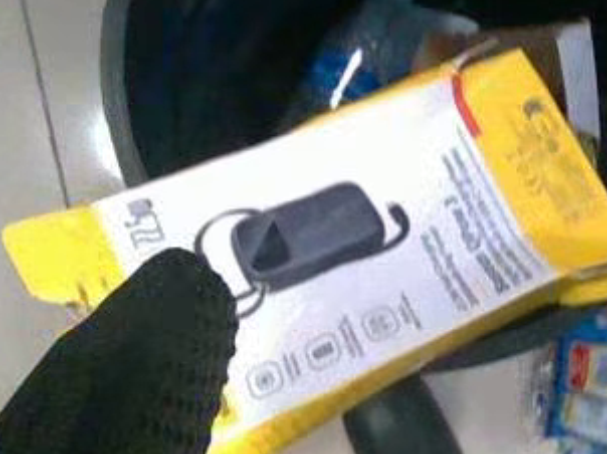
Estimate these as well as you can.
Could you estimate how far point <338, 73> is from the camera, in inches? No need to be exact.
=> Its depth is about 20 inches.
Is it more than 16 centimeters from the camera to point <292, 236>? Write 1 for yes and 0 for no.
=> 1
